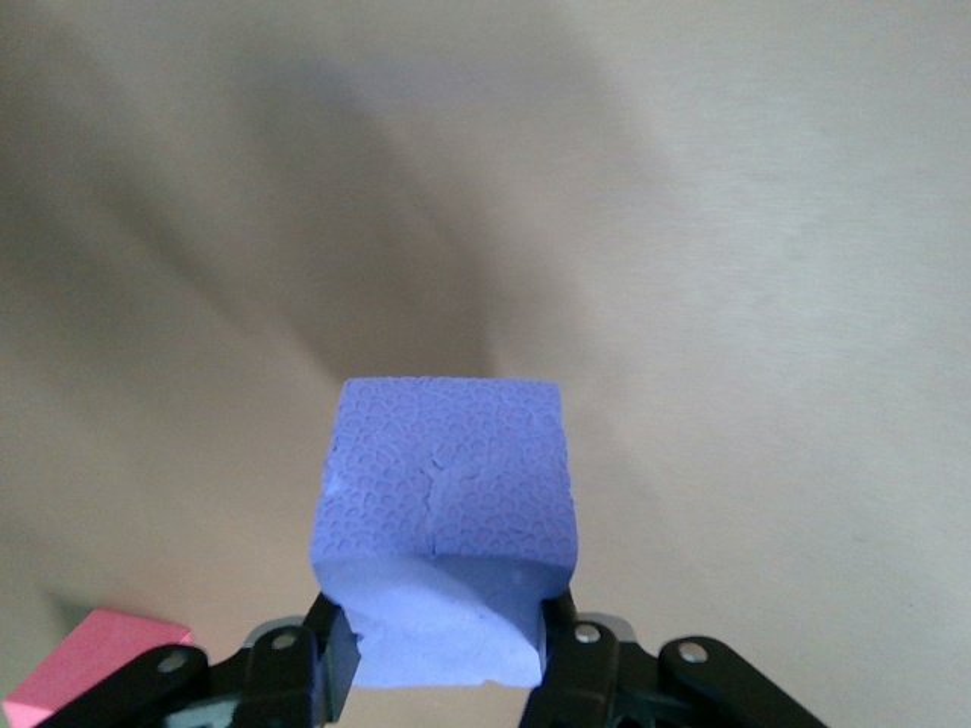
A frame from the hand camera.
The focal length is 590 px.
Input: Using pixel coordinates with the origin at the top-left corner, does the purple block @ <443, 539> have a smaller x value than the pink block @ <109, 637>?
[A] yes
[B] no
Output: B
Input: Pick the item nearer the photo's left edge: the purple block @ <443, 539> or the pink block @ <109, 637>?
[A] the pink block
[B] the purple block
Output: A
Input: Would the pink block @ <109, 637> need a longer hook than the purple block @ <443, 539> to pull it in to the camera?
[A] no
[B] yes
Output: B
